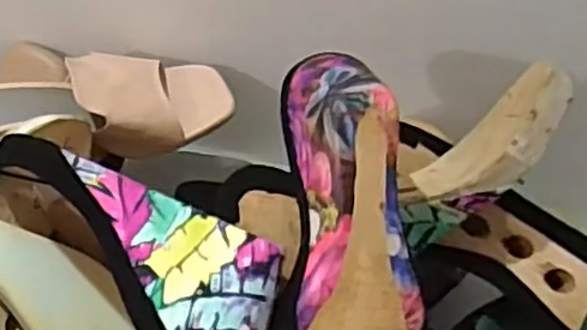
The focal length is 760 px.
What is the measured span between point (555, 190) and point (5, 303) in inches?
19.67

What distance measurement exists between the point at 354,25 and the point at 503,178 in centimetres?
18.3

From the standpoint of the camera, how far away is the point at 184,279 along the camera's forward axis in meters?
0.42

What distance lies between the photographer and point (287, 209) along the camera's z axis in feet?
1.57

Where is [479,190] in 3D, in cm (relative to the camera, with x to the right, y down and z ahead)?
(10.6, 1.4, 48.3)

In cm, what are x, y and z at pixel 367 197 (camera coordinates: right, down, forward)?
(3.8, 1.7, 42.4)

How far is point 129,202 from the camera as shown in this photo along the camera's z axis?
1.492 ft

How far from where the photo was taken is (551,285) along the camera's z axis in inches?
20.57

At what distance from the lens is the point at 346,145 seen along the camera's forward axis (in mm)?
420

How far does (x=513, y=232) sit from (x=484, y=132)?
0.07 metres

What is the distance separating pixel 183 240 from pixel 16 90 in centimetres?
24.4

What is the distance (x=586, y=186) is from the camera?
742mm

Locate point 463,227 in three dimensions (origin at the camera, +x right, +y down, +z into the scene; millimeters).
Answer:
(110, 41, 548)

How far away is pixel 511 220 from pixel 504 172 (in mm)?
73

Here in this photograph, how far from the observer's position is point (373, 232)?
0.43 meters

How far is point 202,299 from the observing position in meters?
0.41

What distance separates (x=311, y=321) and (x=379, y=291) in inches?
1.59

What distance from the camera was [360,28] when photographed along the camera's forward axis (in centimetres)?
60.3
